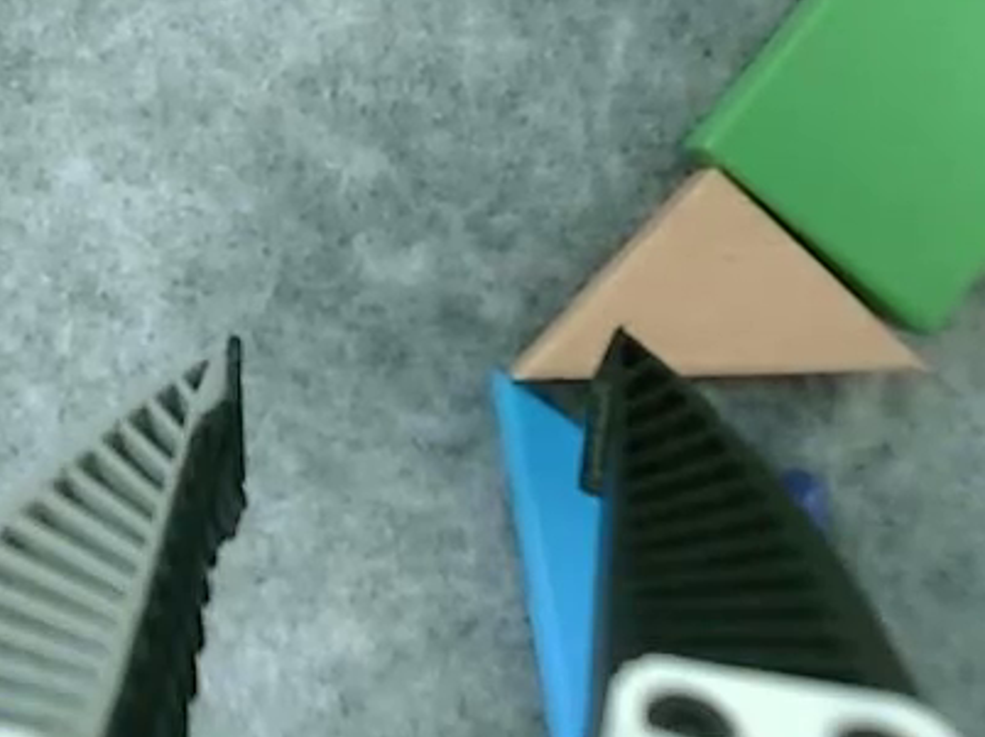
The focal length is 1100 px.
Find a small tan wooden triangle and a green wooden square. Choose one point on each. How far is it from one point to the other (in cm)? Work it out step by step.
Small tan wooden triangle: pixel (724, 299), depth ≈ 12.9 cm
Green wooden square: pixel (907, 113), depth ≈ 12.7 cm
Offset across the image ≈ 3.0 cm
Depth offset = 12.9 - 12.7 = 0.2 cm
Straight-line distance = √(offset across the image² + depth offset²) = √(3.0² + 0.2²) = 3.0 cm
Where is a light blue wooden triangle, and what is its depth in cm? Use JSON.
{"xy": [545, 566], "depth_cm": 13.3}
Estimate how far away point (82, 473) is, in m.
0.098
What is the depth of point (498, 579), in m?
0.141
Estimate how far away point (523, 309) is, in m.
0.139
